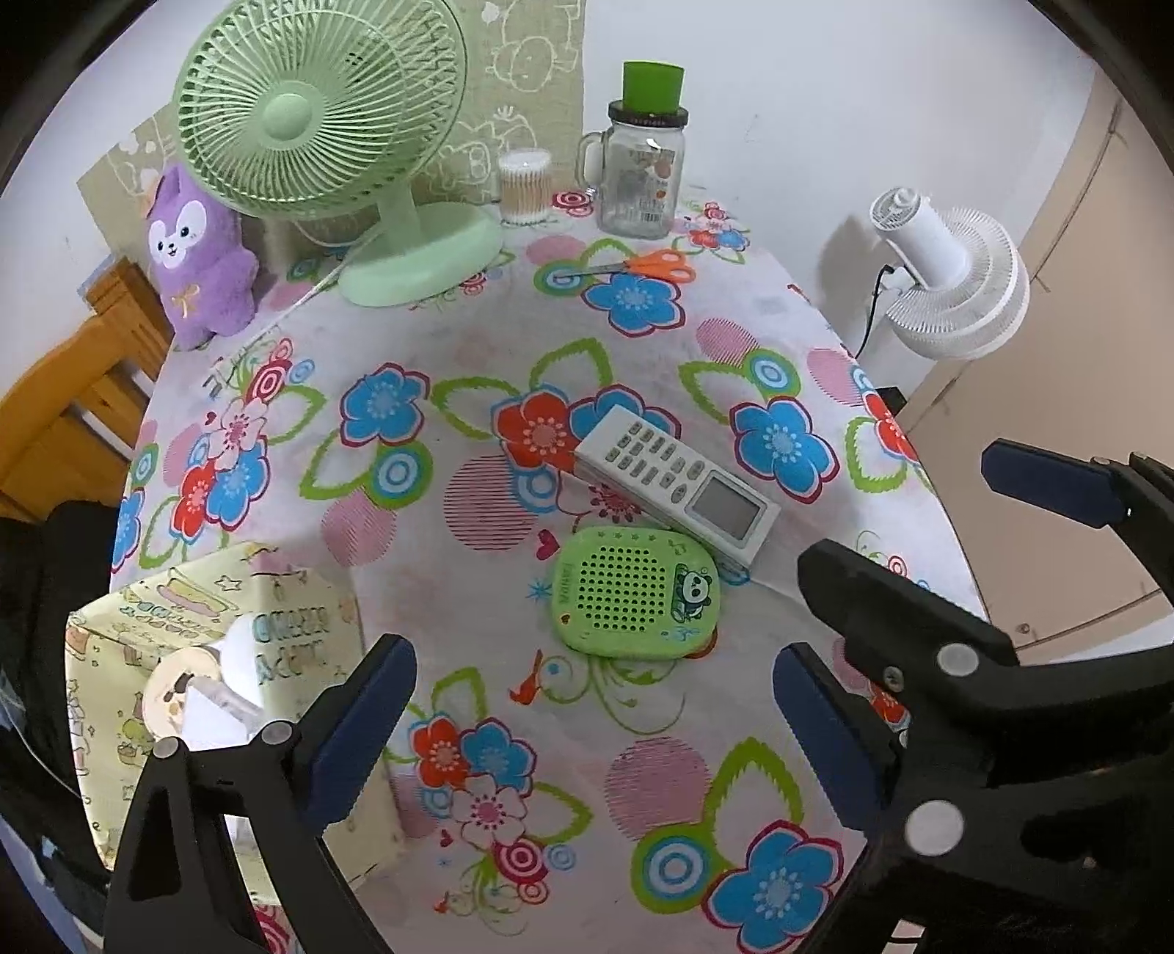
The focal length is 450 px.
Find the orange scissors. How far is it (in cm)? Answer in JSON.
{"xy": [632, 268], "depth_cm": 36.6}
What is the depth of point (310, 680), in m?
0.155
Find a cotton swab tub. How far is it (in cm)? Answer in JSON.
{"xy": [524, 187], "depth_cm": 36.1}
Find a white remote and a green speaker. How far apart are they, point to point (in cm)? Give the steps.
White remote: at (676, 477), depth ≈ 25.7 cm
Green speaker: at (637, 594), depth ≈ 23.9 cm
Difference across the image ≈ 6.9 cm
Depth difference = 25.7 - 23.9 = 1.8 cm
Total distance = √(difference across the image² + depth difference²) = √(6.9² + 1.8²) = 7.1 cm
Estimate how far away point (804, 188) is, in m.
0.493
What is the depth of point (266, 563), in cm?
15.2
